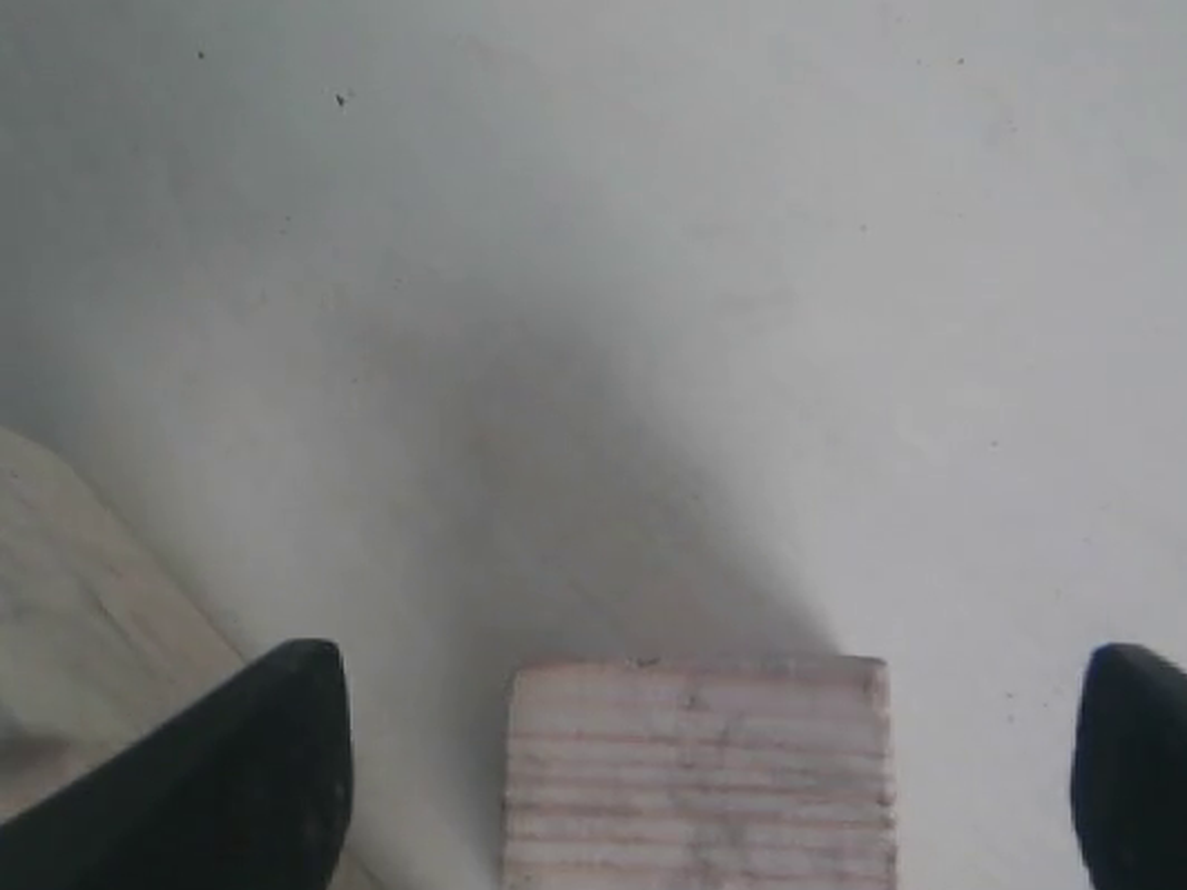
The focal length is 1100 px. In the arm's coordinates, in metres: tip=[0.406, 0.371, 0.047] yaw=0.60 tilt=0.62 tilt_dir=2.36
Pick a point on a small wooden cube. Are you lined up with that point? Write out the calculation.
Small wooden cube: at (701, 844)
Going straight down, the gripper lands at: (725, 707)
Offset right in the picture ≈ -0.003 m
Offset up in the picture ≈ -0.016 m
Picture right, in the arm's axes = (cos(yaw), sin(yaw)) = (cos(0.60), sin(0.60)) = (0.825, 0.565)
Picture up, in the arm's axes = (-sin(yaw), cos(yaw)) = (-0.565, 0.825)
Move = offset right × picture right + offset up × picture up = -0.003 × (0.825, 0.565) + (-0.016) × (-0.565, 0.825) = (0.007, -0.015) m
Target = tip + move = (0.406, 0.371) + (0.007, -0.015) = (0.413, 0.356) m
Length of the move = √(0.007² + (-0.015)²) = 0.017 m
Lined up (within 0.02 m)? 0.017 < 0.02, so yes
